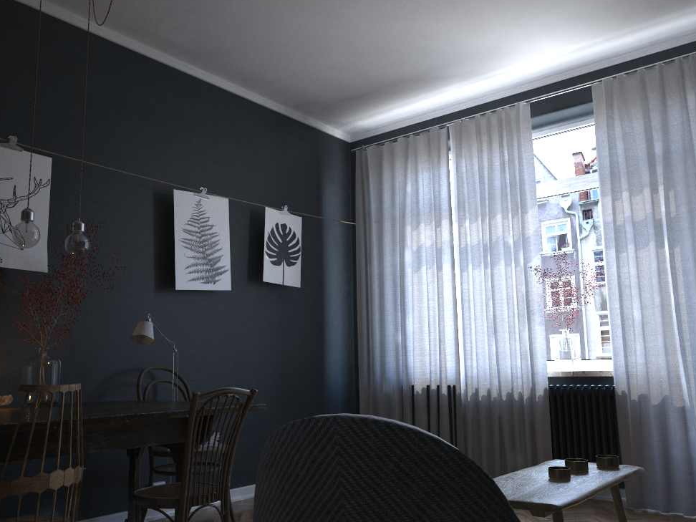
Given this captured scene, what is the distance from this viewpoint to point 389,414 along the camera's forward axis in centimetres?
510

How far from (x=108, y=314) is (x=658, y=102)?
3.68 metres

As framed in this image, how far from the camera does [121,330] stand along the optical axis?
3.84 meters

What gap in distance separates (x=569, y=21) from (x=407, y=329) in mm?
2498

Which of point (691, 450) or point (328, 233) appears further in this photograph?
point (328, 233)

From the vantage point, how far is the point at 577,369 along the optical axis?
4.39 m

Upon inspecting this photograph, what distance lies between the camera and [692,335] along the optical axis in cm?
375

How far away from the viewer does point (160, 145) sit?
13.9 feet

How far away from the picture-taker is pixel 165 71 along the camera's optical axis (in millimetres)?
4330

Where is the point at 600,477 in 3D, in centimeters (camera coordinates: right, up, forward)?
(76, -65, 189)

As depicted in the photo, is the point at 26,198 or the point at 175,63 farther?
the point at 175,63

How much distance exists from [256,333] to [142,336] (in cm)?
138

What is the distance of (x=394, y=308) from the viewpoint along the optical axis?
5.15 m

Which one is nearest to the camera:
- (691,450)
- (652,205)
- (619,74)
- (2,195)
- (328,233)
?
(2,195)

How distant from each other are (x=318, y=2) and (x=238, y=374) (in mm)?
2523

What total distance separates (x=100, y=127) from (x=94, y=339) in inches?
50.7

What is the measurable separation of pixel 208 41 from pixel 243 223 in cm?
129

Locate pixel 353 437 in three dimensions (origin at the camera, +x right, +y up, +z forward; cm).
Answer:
(1, -27, 97)

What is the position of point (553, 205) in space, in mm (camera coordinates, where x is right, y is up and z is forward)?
(1565, 419, 4825)

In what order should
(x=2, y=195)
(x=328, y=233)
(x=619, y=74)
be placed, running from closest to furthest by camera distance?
(x=2, y=195)
(x=619, y=74)
(x=328, y=233)

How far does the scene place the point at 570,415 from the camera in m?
4.24

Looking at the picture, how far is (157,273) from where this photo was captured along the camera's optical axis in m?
4.09

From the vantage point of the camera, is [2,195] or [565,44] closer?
[2,195]
